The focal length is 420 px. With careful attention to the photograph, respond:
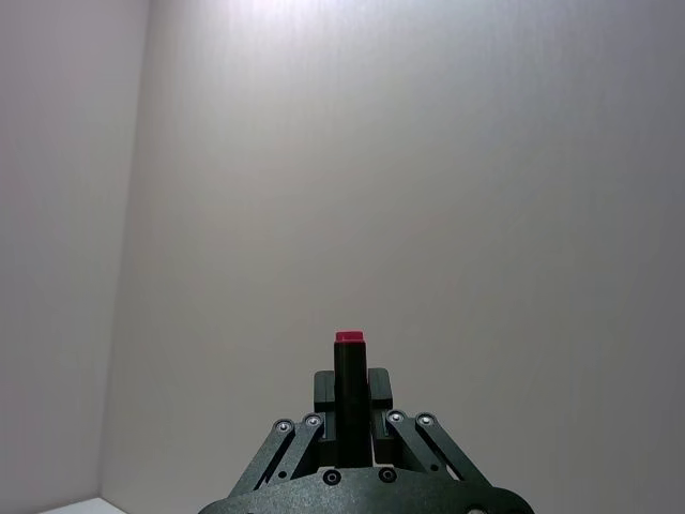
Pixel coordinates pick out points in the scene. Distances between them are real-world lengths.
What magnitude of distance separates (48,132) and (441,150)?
2.160 feet

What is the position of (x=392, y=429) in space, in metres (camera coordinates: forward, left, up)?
(0.135, -0.017, -0.055)

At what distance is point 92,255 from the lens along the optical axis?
751 millimetres

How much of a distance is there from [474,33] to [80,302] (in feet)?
2.405

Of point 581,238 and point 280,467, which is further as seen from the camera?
point 581,238

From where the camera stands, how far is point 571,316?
0.339 m

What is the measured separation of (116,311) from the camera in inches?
30.79

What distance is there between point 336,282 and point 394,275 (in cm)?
7.5

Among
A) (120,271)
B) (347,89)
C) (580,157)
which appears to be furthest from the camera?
(120,271)

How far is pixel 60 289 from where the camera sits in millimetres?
707

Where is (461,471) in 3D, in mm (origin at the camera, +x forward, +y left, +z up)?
(121, -35, -62)

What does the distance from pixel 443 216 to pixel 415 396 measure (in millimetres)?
179

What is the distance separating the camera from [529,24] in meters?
0.393

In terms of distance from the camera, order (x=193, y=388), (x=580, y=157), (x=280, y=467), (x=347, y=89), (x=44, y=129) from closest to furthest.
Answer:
(x=280, y=467), (x=580, y=157), (x=347, y=89), (x=193, y=388), (x=44, y=129)

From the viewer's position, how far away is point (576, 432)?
0.325 m

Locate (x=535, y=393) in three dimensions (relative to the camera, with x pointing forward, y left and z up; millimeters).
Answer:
(346, -162, -113)

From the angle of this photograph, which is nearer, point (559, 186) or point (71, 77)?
point (559, 186)

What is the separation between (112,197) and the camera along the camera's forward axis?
0.783 m

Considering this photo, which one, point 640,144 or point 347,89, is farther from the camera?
point 347,89

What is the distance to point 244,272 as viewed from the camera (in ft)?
1.923

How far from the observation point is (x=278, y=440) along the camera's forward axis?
12.9cm

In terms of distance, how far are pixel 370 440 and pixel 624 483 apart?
27.2 centimetres

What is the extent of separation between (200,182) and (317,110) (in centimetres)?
24.6
